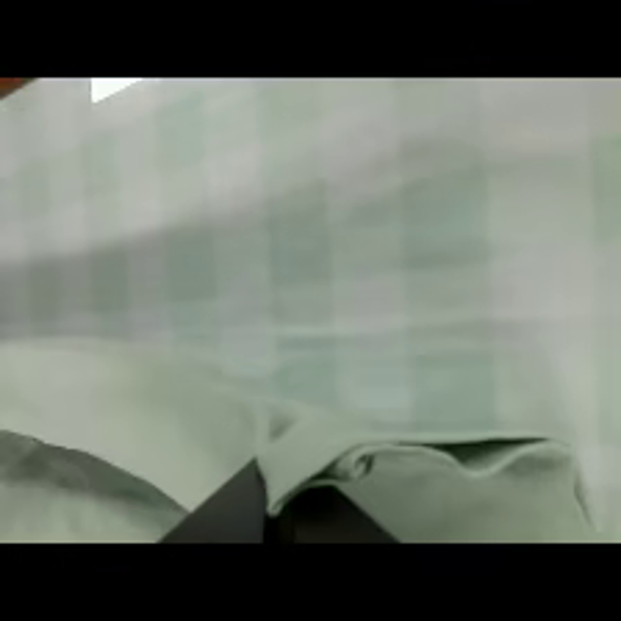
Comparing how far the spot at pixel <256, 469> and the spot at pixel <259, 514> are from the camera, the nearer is the spot at pixel <259, 514>.
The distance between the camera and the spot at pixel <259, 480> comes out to 168 millimetres.
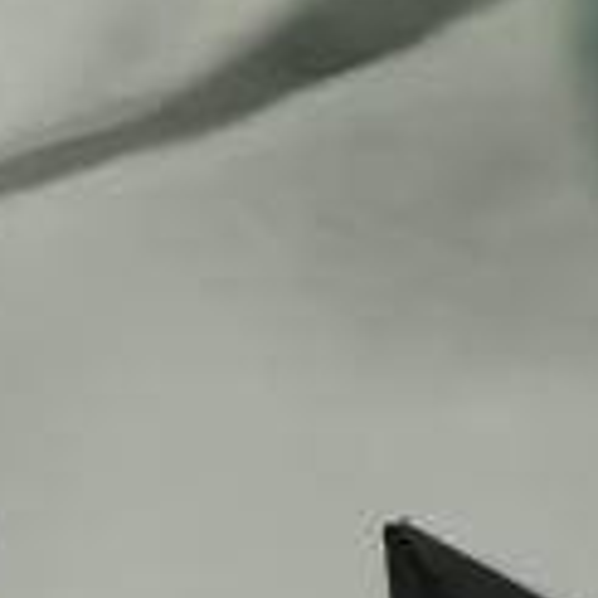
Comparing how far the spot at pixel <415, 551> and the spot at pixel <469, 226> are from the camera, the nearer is the spot at pixel <415, 551>.
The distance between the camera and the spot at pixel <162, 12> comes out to 258 millimetres.
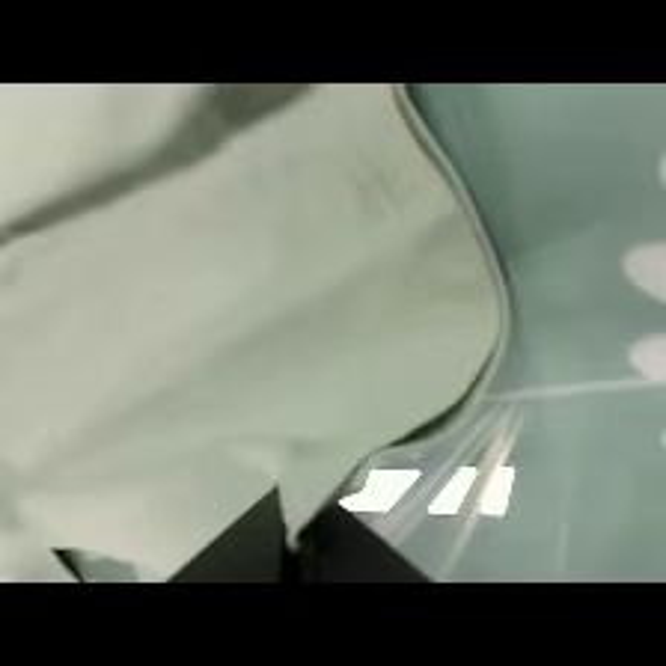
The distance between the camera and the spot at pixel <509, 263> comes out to 181 millimetres.
